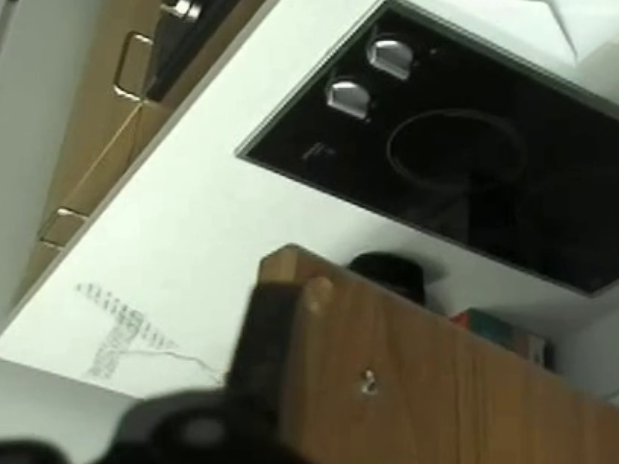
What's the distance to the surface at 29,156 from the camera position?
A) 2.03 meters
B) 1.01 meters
A
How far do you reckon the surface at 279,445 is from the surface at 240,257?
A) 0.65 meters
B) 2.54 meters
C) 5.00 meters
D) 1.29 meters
D
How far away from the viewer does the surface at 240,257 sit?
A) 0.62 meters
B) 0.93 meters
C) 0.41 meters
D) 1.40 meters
D
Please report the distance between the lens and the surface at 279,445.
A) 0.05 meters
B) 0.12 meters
B
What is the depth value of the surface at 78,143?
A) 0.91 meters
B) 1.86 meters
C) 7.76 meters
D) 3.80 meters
B
